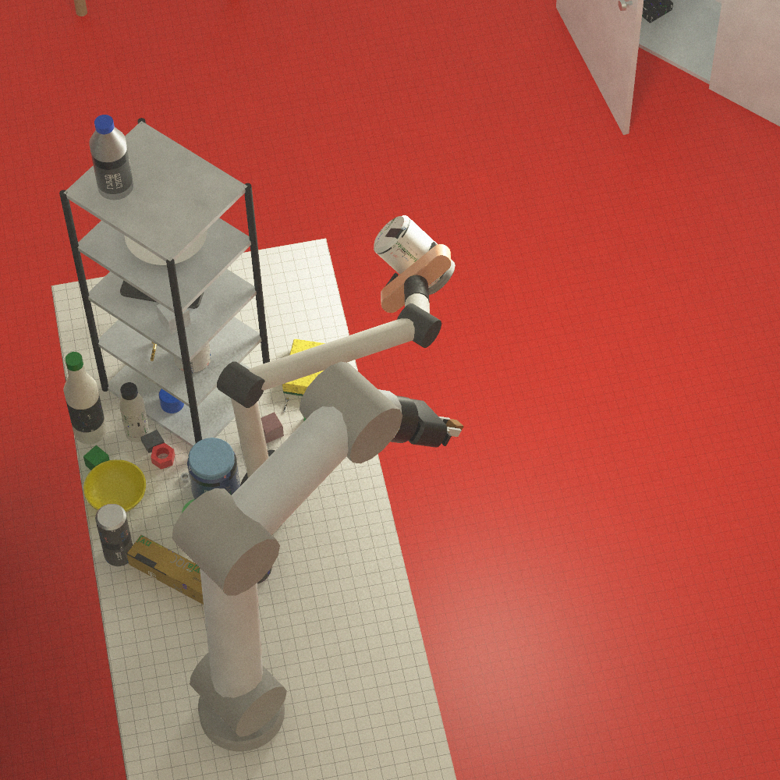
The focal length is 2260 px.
Input: Is the bowl at x=115, y=484 nearer than 2 m to the camera or not? Return a boolean.
Output: false
Input: does the camera sit more than 2 m from the box at x=166, y=567
Return a boolean.
Output: true
Input: Work out how far the bottle at x=132, y=413 is from the camera's viewpoint. Report lengths in m. Digits only.
Output: 4.04
Input: i need the depth for the block at x=271, y=427
Report lengths in m. Digits only.
Output: 4.09
Input: Hey, which is nearer the camera, pixel x=501, y=586 or pixel x=423, y=774?
Output: pixel x=423, y=774
Input: depth check: pixel x=226, y=632 beyond pixel x=162, y=8? Return a boolean.
Output: false
